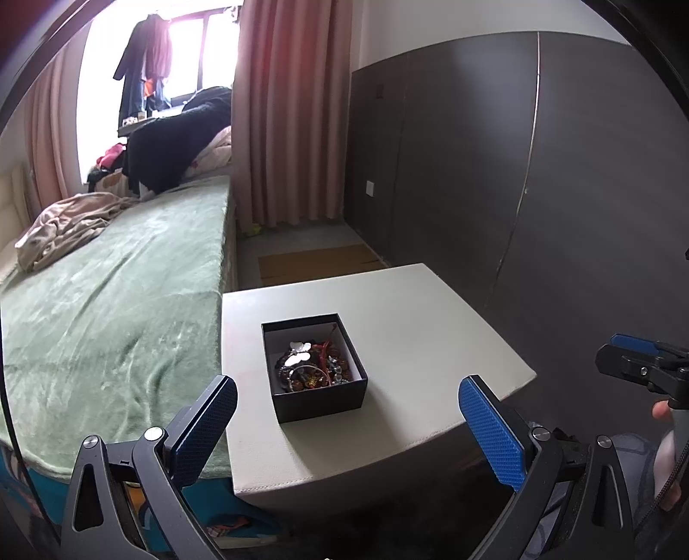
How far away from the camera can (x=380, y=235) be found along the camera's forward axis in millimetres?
1505

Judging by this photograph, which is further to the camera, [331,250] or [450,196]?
[331,250]

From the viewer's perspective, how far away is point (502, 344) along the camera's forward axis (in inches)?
15.13

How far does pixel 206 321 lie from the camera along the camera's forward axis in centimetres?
40.7

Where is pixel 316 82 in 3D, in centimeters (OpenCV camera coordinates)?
(-18.6, -136.6, 124.7)

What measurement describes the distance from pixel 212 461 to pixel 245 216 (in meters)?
1.64

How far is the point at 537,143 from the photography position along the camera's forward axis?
0.49 metres

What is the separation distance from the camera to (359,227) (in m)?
1.78

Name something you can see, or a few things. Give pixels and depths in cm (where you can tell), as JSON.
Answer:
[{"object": "curtain", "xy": [293, 112], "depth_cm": 132.7}, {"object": "pale square table", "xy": [430, 327], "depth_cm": 42.3}, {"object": "wardrobe wall", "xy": [538, 172], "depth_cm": 52.7}, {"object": "green-covered bed", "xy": [108, 310]}, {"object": "window", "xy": [189, 55]}, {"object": "open black square cardboard box", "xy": [317, 390], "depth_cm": 25.5}]

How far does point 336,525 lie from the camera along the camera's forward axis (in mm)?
462

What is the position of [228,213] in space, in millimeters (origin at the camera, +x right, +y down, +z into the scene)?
(-501, -366, 1012)

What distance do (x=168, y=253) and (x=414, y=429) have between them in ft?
2.34

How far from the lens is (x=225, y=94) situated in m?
1.26

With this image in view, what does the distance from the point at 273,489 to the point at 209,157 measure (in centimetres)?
185.9

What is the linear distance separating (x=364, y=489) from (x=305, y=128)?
5.940 ft

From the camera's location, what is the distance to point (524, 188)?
1.933 feet

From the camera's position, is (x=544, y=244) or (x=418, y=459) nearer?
(x=418, y=459)

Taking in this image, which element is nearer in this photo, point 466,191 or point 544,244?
point 544,244
